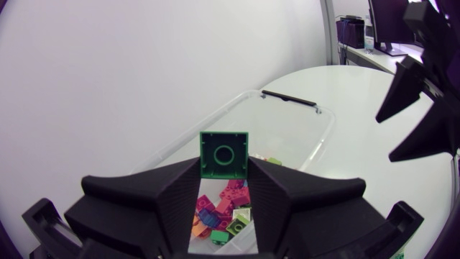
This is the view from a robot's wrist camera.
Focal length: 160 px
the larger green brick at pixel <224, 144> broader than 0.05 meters No.
